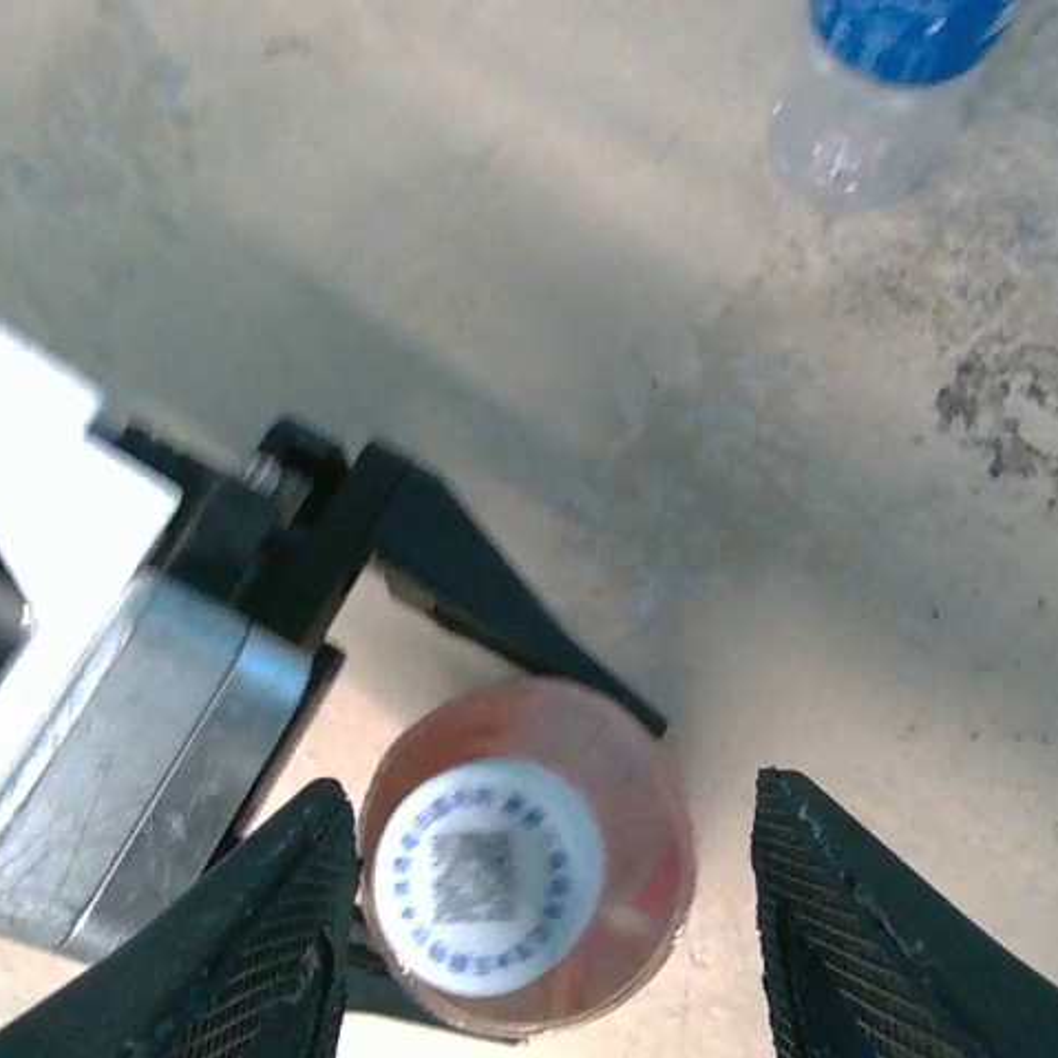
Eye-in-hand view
<question>For my lab report, what is the width of the white cap located at (491,860)?
Options: 0.059 m | 0.114 m | 0.220 m | 0.031 m</question>
<answer>0.031 m</answer>
<question>Which one is closer to the lens, the blue-labelled bottle or the white cap located at (491,860), in this image?
Options: the white cap | the blue-labelled bottle</question>
<answer>the white cap</answer>
